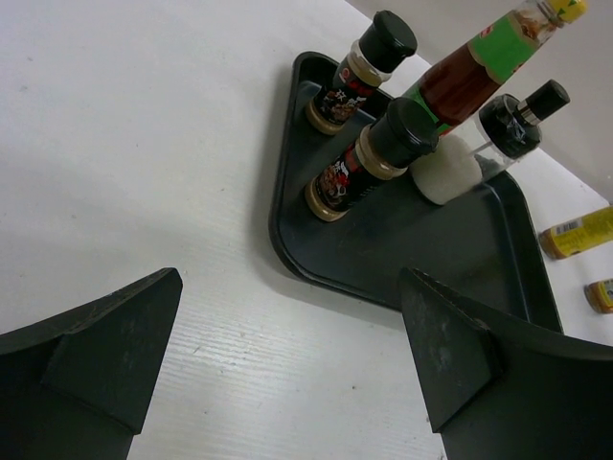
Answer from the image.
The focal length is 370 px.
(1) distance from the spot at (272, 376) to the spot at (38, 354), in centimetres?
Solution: 17.0 cm.
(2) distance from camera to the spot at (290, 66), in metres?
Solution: 0.367 m.
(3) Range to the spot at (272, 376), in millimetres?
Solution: 226 mm.
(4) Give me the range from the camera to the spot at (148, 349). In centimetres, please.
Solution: 12.2 cm.
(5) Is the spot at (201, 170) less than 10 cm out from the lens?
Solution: No.
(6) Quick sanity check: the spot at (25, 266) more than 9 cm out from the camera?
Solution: Yes.
